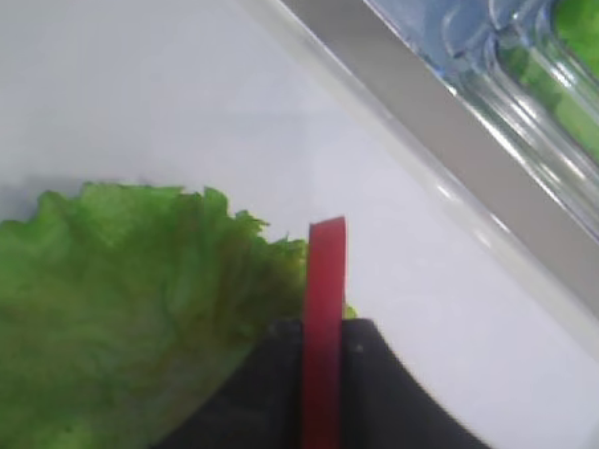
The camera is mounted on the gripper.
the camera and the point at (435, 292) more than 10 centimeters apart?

Yes

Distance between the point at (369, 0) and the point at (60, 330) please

I'd say 12.8 centimeters.

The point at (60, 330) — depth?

Roughly 14.3 centimeters.

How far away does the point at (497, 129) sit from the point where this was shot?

Somewhere near 20.1 centimeters.

